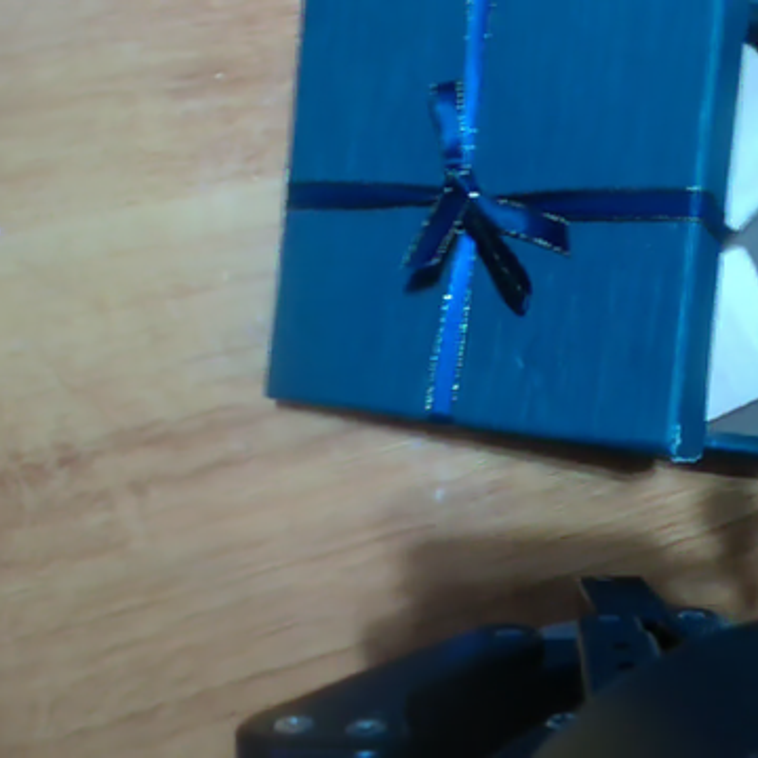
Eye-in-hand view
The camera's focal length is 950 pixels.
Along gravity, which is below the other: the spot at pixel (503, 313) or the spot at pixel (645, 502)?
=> spot at pixel (645, 502)
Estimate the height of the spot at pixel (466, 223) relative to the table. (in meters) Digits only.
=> 0.073
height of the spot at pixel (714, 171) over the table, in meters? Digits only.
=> 0.090
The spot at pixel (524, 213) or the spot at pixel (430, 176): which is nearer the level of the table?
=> spot at pixel (430, 176)
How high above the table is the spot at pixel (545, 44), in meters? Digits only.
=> 0.073
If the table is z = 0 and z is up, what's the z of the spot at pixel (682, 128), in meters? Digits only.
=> 0.095
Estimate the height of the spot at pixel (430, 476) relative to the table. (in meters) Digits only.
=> 0.000
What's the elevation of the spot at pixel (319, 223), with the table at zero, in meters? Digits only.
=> 0.036
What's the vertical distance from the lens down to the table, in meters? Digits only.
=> 0.373
